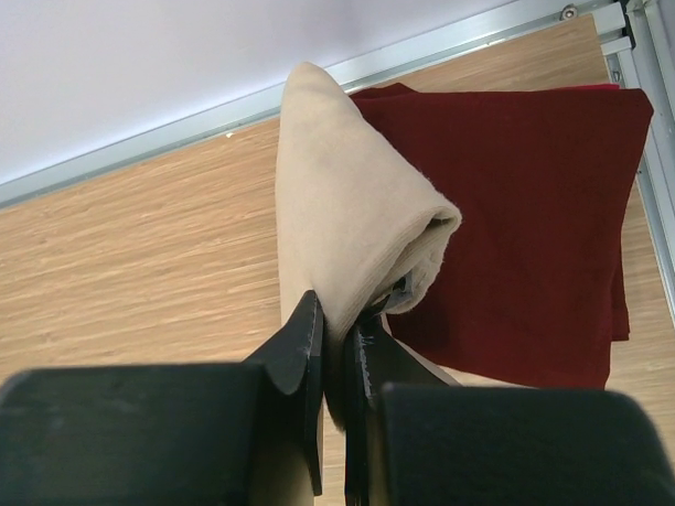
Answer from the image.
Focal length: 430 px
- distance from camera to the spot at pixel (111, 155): 0.493 metres.
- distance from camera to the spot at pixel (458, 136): 0.319 metres.
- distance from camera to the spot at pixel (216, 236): 0.434 metres.
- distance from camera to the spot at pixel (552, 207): 0.299 metres.
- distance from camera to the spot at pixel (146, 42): 0.400 metres.
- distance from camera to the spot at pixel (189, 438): 0.033 metres.
